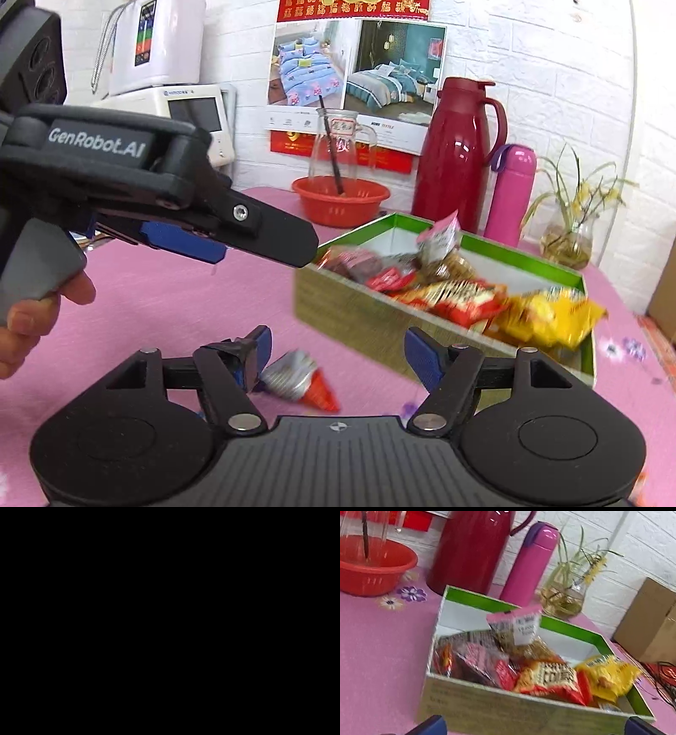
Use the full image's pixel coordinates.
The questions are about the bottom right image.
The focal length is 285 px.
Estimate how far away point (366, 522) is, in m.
0.374
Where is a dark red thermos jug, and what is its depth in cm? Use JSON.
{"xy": [483, 525], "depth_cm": 47.7}
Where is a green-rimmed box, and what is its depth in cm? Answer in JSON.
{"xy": [530, 721], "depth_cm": 28.3}
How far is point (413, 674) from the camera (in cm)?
31.8
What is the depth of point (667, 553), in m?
0.838
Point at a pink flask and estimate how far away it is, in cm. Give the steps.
Pixel: (531, 563)
Endpoints: (515, 557), (544, 570)
Apparent size = √((544 - 515)² + (570 - 557)²) = 32 px
Actual size ≈ 6.0 cm
Distance = focal length × actual size / apparent size = 285 × 6.0 / 32 = 53.4 cm
